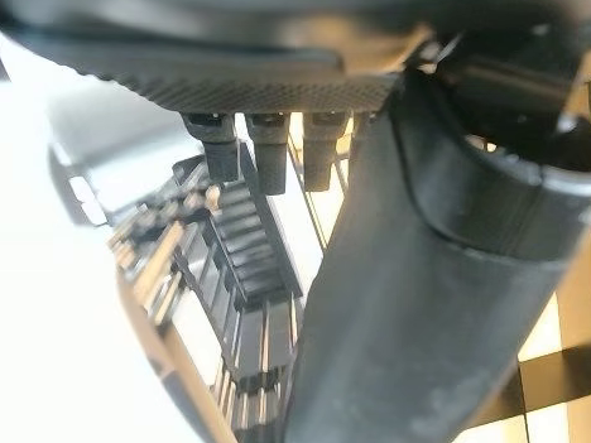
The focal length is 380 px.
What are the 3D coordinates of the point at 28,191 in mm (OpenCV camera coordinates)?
(-43, -5, 66)

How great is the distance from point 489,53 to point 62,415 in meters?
0.083

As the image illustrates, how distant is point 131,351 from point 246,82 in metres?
0.061

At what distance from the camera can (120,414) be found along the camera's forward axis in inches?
2.98

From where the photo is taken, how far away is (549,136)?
2.15 inches

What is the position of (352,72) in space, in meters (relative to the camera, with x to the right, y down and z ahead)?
(0.009, -0.023, 0.060)

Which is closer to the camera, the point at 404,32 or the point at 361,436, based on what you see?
the point at 404,32

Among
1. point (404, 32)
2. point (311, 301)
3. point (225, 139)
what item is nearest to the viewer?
point (404, 32)

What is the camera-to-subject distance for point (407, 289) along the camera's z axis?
5.4 centimetres

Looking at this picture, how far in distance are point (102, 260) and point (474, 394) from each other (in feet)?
0.247

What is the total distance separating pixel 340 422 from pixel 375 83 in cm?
6.5

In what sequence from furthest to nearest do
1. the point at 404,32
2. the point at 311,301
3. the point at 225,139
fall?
the point at 225,139, the point at 311,301, the point at 404,32

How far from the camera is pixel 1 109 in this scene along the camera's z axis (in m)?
0.062

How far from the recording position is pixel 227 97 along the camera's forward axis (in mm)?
80

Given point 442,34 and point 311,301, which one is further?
point 311,301

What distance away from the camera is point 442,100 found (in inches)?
1.86

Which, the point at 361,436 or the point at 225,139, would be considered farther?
the point at 225,139

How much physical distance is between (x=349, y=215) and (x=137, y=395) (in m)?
0.059

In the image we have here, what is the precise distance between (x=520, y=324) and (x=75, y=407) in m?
0.070

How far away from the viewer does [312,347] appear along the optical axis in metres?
0.072

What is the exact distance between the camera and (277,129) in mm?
125

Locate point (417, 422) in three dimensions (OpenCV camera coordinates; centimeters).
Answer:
(2.1, 3.5, 6.7)

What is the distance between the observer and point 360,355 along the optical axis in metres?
0.064
